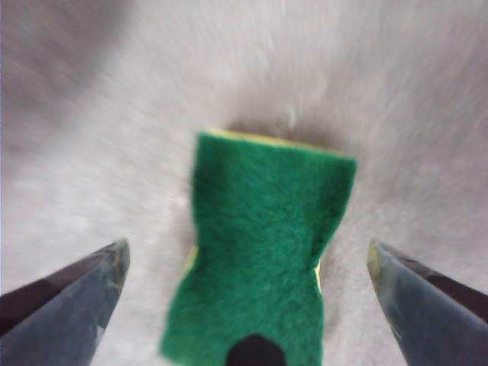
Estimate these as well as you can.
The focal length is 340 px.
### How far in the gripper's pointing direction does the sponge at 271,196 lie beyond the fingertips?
1.4 cm

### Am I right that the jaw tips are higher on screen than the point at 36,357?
yes

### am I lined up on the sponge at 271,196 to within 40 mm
yes

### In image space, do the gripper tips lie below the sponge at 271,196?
yes

